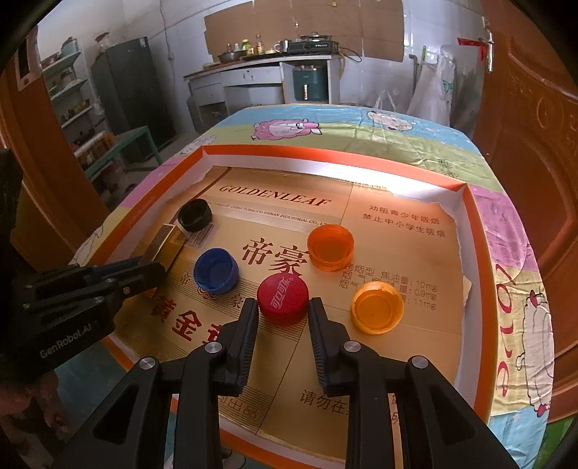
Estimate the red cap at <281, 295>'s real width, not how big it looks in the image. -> approx. 2.8cm
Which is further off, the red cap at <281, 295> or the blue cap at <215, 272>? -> the blue cap
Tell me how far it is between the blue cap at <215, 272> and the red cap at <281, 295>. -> approx. 5.4cm
